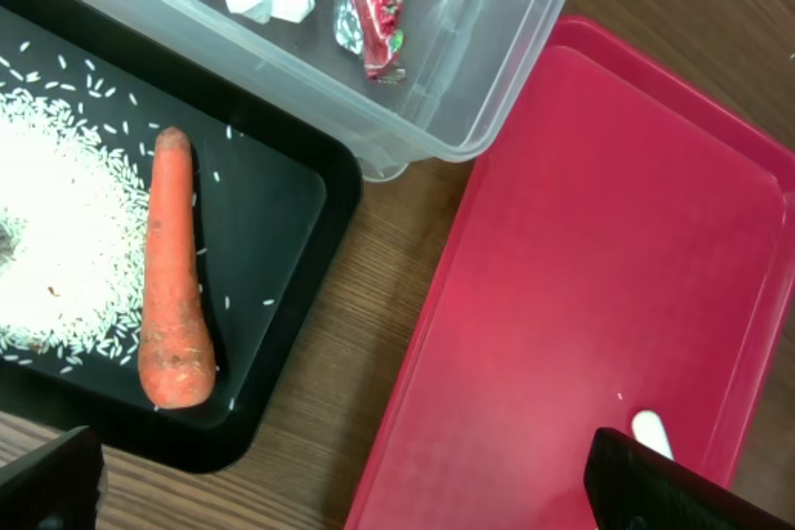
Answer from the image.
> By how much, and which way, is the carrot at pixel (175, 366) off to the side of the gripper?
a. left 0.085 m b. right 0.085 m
a. left 0.085 m
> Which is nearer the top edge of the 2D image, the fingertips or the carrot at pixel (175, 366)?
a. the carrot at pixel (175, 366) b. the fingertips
a. the carrot at pixel (175, 366)
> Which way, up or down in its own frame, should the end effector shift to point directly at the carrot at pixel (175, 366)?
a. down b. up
a. down
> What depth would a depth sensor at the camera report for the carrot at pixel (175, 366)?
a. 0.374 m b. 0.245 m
b. 0.245 m
